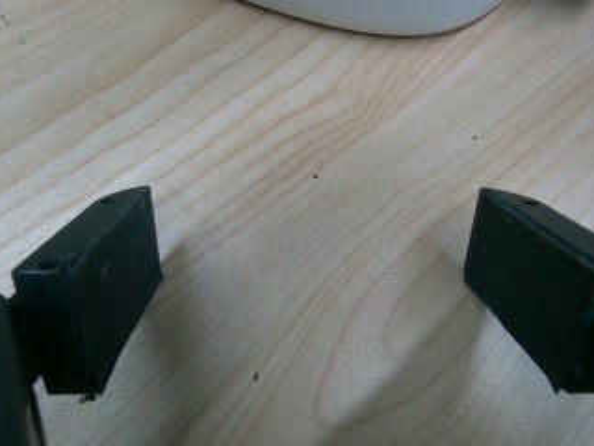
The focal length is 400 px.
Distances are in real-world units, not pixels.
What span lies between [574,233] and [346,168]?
0.059 meters

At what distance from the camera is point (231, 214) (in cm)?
10.8

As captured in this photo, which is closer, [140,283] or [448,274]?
[140,283]

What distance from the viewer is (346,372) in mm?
92

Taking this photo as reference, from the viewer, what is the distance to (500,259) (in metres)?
0.084

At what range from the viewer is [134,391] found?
8.9cm

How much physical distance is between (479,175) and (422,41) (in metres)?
0.053

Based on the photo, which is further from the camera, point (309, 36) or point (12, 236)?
point (309, 36)

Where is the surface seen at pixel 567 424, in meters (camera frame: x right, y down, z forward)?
(0.059, 0.044, 0.090)

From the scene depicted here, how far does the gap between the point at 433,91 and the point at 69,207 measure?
0.113 metres

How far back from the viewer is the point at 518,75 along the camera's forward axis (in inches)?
5.21

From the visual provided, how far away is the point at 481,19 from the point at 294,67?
70 mm

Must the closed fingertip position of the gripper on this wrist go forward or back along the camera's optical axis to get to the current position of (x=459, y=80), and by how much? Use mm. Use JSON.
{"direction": "forward", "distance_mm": 23}

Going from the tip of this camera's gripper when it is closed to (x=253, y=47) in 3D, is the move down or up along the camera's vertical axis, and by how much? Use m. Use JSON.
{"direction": "up", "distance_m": 0.053}

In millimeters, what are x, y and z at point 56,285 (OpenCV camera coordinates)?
(-36, 9, 60)

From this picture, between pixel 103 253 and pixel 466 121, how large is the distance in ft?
0.354

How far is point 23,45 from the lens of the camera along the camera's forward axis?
130 millimetres

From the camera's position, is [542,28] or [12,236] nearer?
[12,236]

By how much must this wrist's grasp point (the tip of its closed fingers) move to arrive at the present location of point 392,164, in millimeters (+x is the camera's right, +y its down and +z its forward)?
(26, -12, 9)

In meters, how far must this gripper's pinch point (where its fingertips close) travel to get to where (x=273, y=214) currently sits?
0.008

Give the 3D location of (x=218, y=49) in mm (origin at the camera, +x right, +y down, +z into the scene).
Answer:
(-26, -57, 132)

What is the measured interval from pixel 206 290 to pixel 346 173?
5.0cm

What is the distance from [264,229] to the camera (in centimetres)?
10.6

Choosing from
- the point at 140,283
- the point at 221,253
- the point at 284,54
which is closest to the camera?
the point at 140,283

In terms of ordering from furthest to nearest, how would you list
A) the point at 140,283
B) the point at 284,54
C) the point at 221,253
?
the point at 284,54 → the point at 221,253 → the point at 140,283

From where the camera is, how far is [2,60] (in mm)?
127

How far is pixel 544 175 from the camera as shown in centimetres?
11.7
